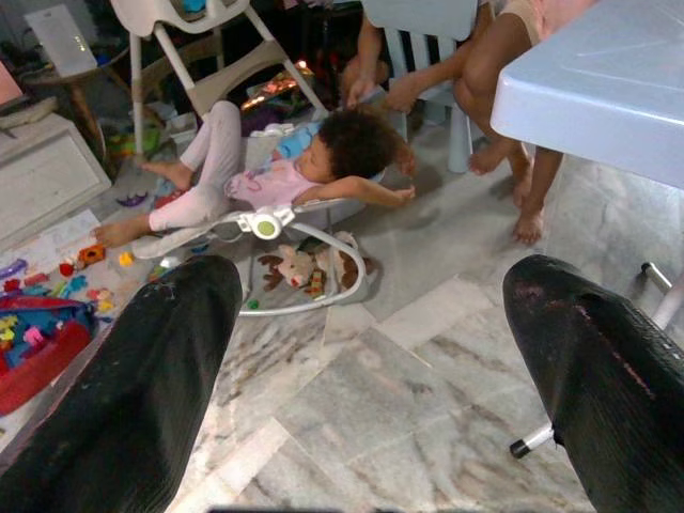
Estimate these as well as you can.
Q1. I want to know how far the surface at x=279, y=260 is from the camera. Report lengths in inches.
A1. 44.9 in

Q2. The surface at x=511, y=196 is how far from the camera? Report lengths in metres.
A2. 1.313 m

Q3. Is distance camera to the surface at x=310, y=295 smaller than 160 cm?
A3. Yes

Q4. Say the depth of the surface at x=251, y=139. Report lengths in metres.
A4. 1.178 m

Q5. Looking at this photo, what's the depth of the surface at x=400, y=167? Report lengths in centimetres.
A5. 110.0 cm

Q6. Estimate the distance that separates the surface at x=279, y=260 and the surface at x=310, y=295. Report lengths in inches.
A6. 4.9 in

